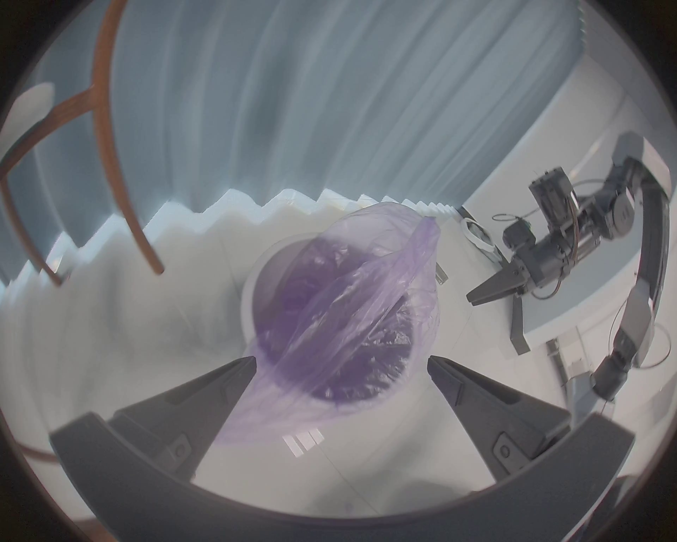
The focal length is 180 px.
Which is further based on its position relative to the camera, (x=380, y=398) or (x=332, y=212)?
(x=332, y=212)

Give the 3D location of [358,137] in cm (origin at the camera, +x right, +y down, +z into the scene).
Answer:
(7.2, -46.9, 54.9)

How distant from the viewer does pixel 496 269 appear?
4.454 feet

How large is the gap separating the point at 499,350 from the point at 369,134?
1166mm

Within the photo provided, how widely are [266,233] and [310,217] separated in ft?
0.610

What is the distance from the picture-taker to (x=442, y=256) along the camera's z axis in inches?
37.00

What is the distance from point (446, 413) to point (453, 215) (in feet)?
5.593

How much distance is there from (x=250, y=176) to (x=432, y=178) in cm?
97.1

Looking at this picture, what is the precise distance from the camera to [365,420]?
13.30 inches

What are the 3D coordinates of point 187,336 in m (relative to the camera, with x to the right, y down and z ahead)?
(-0.304, 0.132, 0.292)

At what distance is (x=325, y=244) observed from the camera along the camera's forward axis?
0.257 meters

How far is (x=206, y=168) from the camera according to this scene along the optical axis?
1.121 ft

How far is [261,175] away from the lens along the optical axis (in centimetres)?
45.4

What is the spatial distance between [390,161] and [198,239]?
75.6 centimetres

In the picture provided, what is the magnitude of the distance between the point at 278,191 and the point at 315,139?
0.694 ft

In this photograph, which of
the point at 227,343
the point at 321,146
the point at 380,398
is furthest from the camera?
the point at 321,146

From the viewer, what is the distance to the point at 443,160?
0.822 meters

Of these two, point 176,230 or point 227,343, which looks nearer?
point 227,343

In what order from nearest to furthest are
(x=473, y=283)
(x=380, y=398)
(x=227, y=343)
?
(x=380, y=398)
(x=227, y=343)
(x=473, y=283)

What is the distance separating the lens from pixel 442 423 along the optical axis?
388 mm

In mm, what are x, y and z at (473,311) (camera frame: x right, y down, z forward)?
(681, 199, 784)

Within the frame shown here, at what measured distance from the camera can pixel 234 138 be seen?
36.1cm

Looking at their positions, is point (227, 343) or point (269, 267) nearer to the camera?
point (269, 267)
